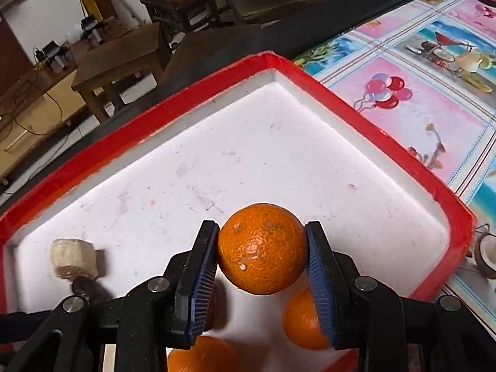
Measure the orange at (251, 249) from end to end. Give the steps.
Physical size ≈ 3.4 cm
Edges: (218, 252), (306, 246)
Apparent size = √((306 − 218)² + (252 − 246)²) = 88 px
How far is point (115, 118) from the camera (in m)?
0.258
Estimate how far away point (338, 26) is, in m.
0.300
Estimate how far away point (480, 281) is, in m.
0.127
